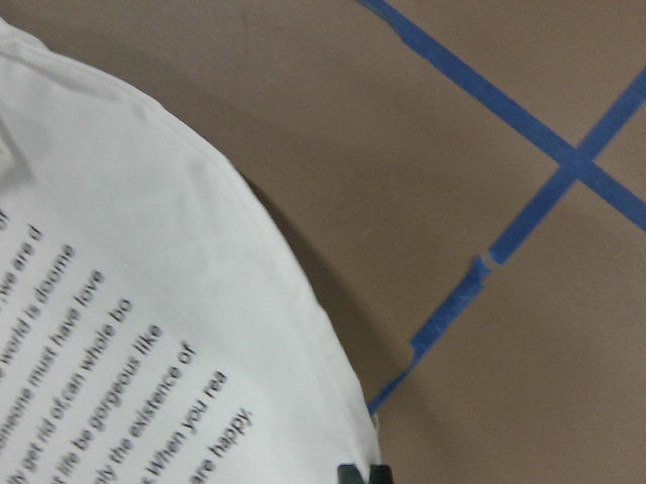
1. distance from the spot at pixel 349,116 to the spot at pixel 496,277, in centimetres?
approx 10.8 cm
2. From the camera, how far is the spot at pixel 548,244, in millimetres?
224 mm, roughly.
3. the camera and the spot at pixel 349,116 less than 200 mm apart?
No
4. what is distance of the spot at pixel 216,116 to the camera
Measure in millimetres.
I'd say 249 mm.
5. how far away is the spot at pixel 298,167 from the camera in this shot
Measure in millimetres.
The depth is 243 mm.
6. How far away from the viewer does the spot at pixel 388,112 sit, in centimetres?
23.3 cm.
